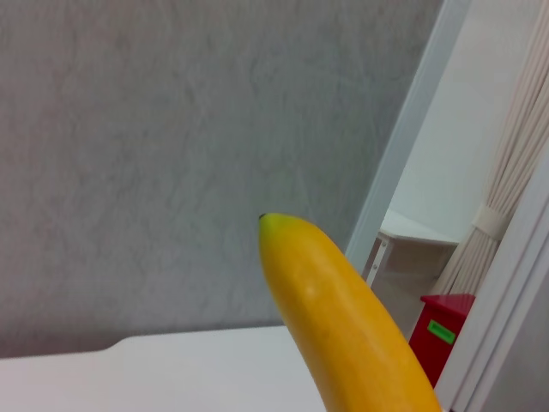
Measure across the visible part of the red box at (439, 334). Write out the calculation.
Actual size: about 11.8 cm
Edges: (417, 324), (454, 341)
Size in pixels = sqrt((454 - 417)^2 + (341 - 324)^2) = 41 px
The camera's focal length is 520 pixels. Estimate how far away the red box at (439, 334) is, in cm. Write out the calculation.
Depth = focal length * actual size / size in pixels = 520 * 11.8 / 41 = 149.7 cm
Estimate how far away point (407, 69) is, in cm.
75.0
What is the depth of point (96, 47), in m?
0.50
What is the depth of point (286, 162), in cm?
69.2
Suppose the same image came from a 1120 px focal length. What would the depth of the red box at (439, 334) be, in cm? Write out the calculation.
Depth = focal length * actual size / size in pixels = 1120 * 11.8 / 41 = 322.3 cm
